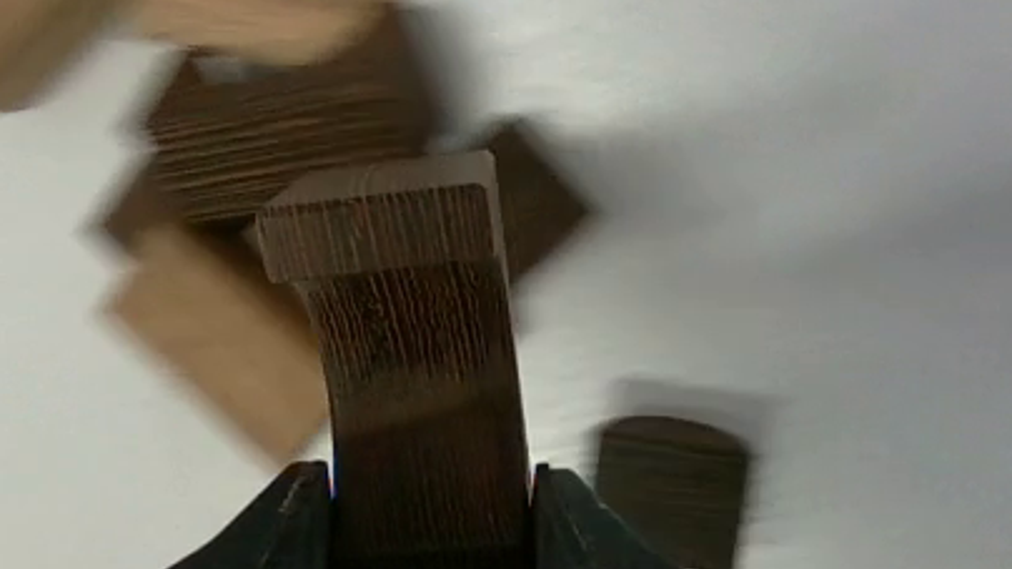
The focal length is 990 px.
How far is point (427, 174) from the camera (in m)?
0.13
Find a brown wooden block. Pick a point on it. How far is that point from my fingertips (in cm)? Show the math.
Where the fingertips would meet: pixel (429, 487), depth ≈ 14.9 cm
Brown wooden block: pixel (675, 477), depth ≈ 21.7 cm
Ahead = object depth - fingertip depth = 21.7 - 14.9 = 6.8 cm
Right of the fingertips ≈ 5.4 cm
Down from the fingertips ≈ 0.7 cm
Straight-line distance = √(ahead² + right² + down²) = √(6.8² + 5.4² + 0.7²) = 8.7 cm
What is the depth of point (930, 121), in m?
0.20
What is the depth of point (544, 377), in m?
0.24
